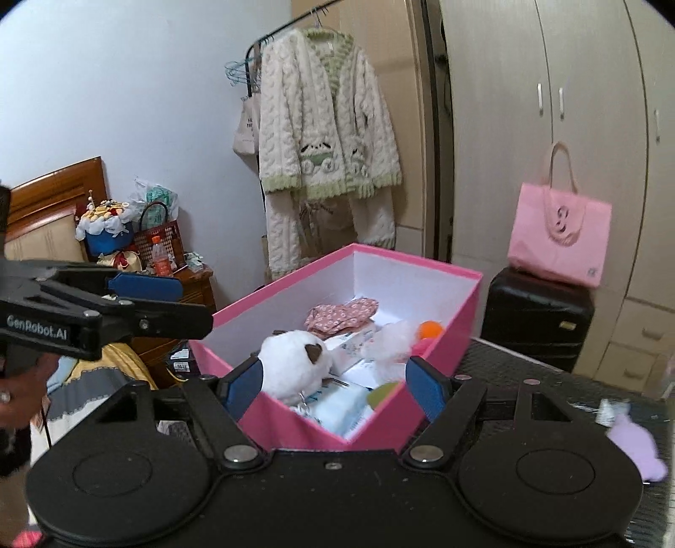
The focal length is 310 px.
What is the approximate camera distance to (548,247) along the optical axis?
0.76 metres

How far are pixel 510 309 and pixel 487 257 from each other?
26.7 centimetres

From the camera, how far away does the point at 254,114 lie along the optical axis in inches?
47.79

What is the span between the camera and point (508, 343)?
865 mm

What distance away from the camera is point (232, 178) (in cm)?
145.8

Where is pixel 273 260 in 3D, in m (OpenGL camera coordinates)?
(-0.213, 0.118, -1.118)

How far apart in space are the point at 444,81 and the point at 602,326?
1160 millimetres

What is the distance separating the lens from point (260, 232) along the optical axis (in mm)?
1659

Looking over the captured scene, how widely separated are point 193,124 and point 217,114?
0.453 feet

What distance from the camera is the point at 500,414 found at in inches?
3.11

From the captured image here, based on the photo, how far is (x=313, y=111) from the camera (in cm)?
91.6

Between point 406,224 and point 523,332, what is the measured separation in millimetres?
711

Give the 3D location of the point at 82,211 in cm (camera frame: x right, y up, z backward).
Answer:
(-99.6, 32.5, -92.9)

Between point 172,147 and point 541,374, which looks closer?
point 541,374

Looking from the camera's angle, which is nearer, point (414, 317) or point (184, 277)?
point (414, 317)

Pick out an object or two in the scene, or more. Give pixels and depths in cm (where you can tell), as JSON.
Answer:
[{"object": "black suitcase", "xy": [536, 321], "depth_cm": 78.2}, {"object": "pink tote bag", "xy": [559, 234], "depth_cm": 73.7}, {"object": "knitted cardigan", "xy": [325, 139], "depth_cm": 96.2}, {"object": "orange ball", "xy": [431, 329]}, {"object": "lilac soft toy", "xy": [637, 449]}]

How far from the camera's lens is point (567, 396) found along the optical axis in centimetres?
29.1

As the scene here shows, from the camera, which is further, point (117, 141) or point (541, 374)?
point (117, 141)
